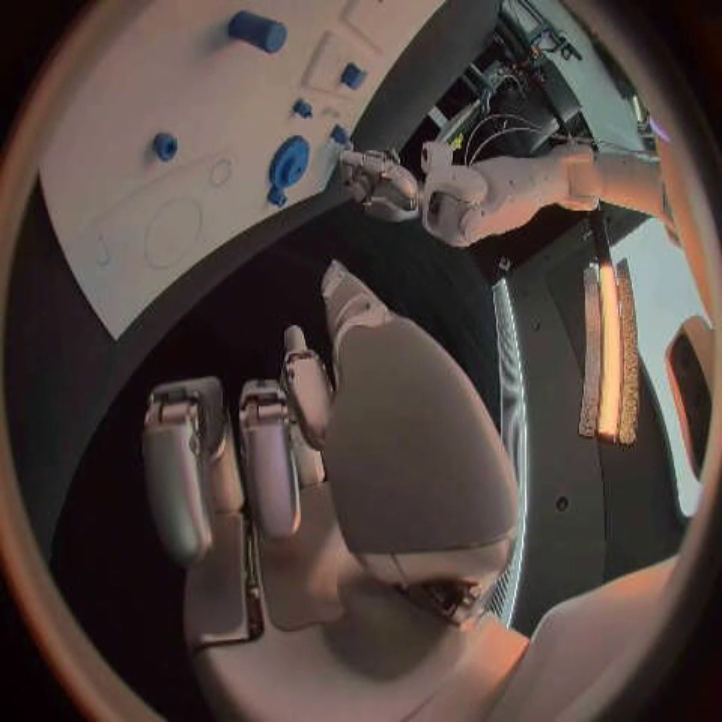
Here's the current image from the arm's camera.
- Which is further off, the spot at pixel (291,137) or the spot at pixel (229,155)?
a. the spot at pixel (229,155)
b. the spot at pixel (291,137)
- b.
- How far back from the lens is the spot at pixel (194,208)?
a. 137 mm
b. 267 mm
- a.
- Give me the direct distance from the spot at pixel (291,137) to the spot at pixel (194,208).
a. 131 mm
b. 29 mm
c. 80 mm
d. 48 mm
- a.
